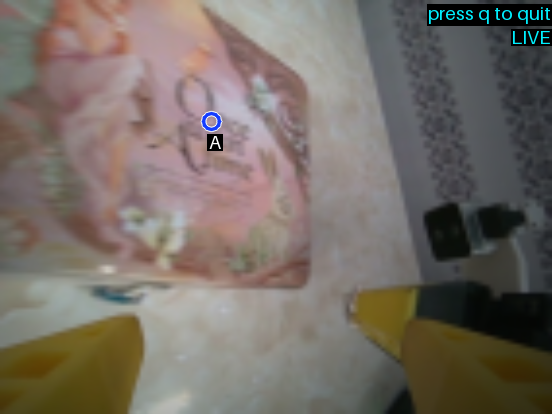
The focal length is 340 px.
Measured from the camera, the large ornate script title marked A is 21.0 centimeters away.
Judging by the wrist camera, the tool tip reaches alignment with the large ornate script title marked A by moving up.
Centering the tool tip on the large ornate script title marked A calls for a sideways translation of 3.8 centimeters left.
